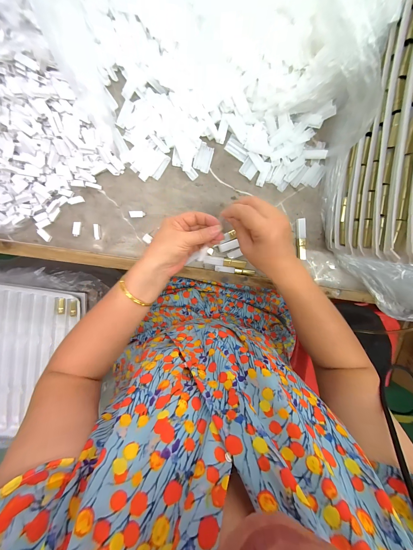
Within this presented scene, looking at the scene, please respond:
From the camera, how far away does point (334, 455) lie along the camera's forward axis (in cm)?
19.6

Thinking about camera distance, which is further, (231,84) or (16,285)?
(16,285)

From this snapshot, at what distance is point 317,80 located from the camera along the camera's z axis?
11.45 inches

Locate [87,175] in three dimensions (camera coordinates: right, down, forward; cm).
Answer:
(-19.4, -16.2, 33.3)

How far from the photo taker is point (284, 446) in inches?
7.53

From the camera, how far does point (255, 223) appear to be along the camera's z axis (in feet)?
0.805

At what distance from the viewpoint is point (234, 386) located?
0.712 feet

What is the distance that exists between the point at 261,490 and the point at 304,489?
0.143 ft

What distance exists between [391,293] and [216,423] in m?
0.382

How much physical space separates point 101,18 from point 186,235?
334mm

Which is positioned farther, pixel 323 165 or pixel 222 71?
pixel 323 165

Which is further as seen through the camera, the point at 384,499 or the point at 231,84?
the point at 231,84

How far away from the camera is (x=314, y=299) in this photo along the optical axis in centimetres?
29.7

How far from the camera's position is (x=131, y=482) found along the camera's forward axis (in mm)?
158

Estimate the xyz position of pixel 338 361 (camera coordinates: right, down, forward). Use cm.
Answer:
(19.6, 12.9, 30.6)

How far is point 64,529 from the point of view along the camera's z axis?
139mm

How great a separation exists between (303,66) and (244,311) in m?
0.401

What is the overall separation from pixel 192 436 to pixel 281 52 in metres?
0.484

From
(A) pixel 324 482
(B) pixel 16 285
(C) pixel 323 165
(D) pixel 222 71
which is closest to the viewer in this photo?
(A) pixel 324 482

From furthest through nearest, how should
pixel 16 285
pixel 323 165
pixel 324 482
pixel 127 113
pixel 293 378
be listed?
pixel 16 285, pixel 323 165, pixel 127 113, pixel 293 378, pixel 324 482

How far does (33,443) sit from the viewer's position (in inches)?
8.07

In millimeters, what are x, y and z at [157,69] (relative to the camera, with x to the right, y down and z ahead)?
(-75, -314, 314)

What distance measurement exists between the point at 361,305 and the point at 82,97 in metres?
0.736
